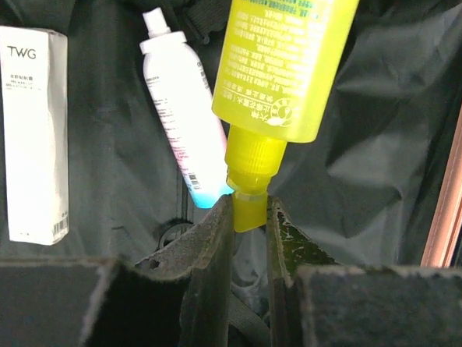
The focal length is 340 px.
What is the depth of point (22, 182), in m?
0.255
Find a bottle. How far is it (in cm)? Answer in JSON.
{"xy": [293, 9], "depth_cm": 10.7}
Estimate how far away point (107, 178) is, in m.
0.281
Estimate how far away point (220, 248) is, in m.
0.090
